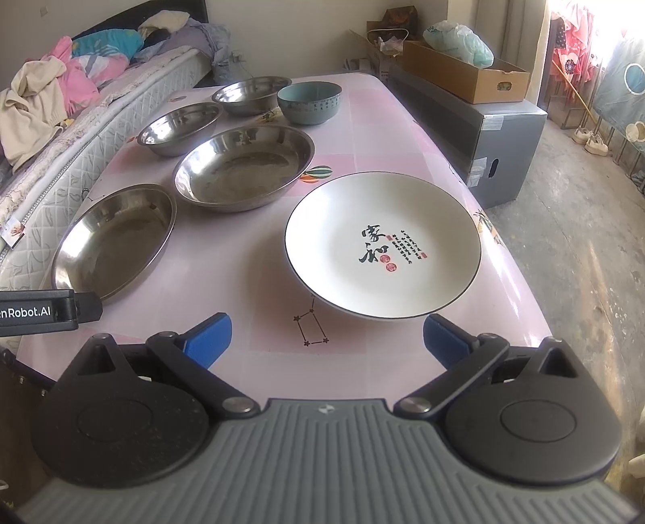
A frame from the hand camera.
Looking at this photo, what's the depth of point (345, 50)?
172.9 centimeters
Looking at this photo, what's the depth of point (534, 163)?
129.0 centimeters
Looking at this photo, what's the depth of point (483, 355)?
7.3 centimeters
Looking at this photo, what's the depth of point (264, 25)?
156.8 centimeters
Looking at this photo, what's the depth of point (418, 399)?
5.8 centimeters
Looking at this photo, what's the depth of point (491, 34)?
105.4 centimeters
